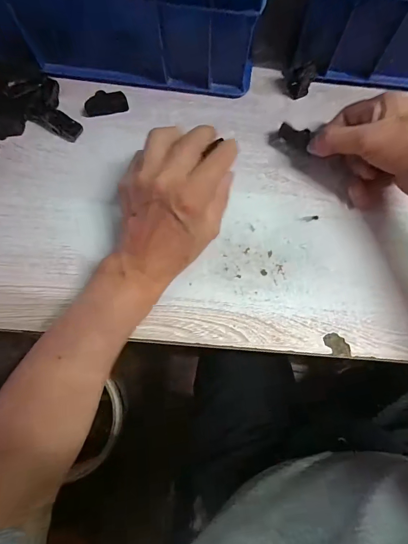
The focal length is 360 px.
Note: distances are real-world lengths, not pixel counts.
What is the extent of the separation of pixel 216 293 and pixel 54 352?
0.156 meters

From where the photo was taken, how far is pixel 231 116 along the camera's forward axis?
1.329 ft

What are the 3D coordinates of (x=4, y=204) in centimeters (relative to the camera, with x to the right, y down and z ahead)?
(-21.2, -7.2, 38.0)

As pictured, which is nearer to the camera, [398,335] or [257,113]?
[398,335]

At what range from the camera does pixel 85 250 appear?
0.368 meters

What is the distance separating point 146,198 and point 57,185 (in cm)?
14.4

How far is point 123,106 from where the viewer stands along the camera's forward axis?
1.314 feet

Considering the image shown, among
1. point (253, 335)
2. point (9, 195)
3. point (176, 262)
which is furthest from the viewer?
point (9, 195)

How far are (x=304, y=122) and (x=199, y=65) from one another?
0.427 feet

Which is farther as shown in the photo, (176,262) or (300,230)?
(300,230)

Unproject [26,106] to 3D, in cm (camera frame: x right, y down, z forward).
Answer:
(-20.0, -18.5, 40.0)

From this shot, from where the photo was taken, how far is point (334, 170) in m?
0.386

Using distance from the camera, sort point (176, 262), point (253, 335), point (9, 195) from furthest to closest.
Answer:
1. point (9, 195)
2. point (253, 335)
3. point (176, 262)

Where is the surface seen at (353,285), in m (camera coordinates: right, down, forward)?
(0.151, 0.014, 0.358)

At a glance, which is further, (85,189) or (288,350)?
(85,189)

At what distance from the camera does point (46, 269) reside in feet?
1.186

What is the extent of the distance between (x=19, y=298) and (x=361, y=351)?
13.30 inches

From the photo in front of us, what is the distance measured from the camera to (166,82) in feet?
1.326

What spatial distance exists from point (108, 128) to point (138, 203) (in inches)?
5.69

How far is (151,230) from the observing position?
301mm

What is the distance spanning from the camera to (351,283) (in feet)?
1.177

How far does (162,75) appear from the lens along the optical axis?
0.399 meters

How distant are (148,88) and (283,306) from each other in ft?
0.948
